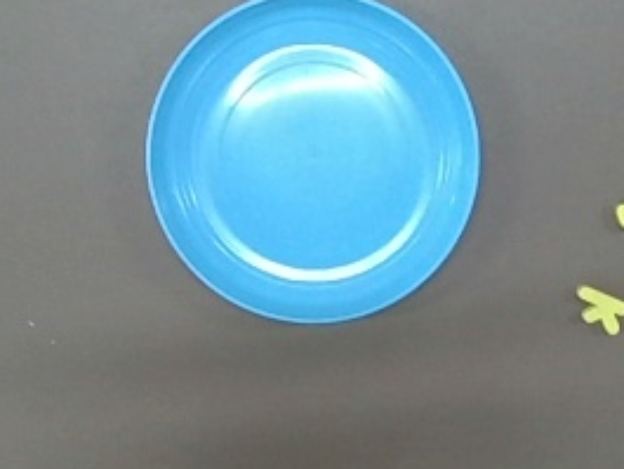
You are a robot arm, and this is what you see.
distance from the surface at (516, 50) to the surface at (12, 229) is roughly 332 millimetres
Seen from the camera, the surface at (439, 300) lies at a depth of 574 millimetres.
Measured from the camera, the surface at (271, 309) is 557 millimetres away.
